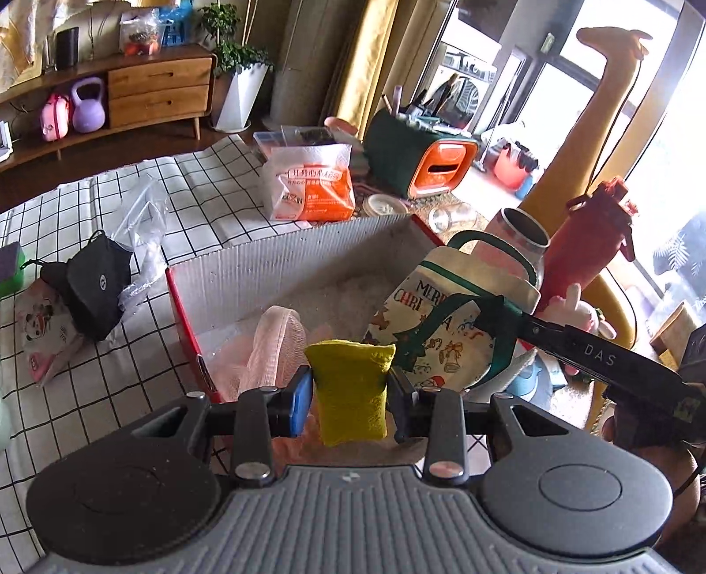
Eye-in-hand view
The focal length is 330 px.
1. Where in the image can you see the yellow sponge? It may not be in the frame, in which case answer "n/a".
[351, 389]
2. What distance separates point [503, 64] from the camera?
approximately 1805 mm
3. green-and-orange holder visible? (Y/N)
Y
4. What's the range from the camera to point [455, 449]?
approximately 67 mm
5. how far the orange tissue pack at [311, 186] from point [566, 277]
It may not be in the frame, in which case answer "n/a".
approximately 413 mm
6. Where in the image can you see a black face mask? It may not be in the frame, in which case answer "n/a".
[95, 283]
